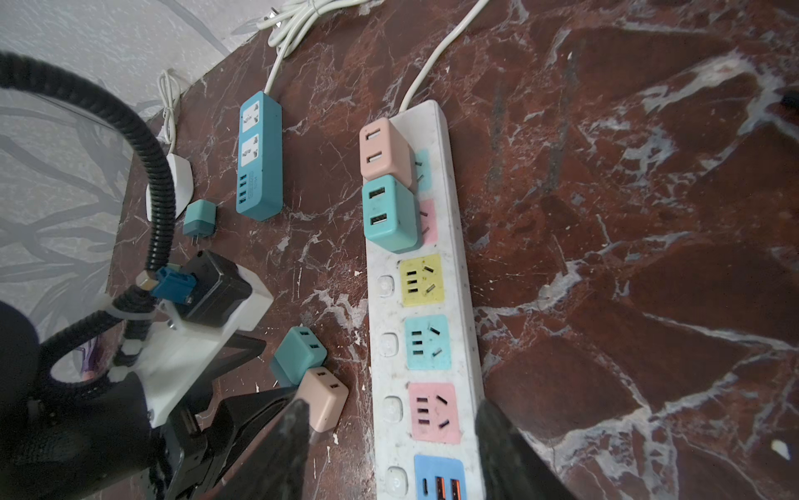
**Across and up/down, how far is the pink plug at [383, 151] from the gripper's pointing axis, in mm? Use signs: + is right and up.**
(-1, 58)

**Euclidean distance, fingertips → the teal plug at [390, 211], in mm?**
116

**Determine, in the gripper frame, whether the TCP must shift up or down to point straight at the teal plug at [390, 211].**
up

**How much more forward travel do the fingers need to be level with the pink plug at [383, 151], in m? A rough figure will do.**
0.14

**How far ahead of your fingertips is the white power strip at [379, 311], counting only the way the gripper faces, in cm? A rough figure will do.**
12

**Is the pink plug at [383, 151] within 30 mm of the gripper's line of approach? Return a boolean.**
false

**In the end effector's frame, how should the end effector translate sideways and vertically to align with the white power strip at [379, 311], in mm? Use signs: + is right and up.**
(-5, -53)

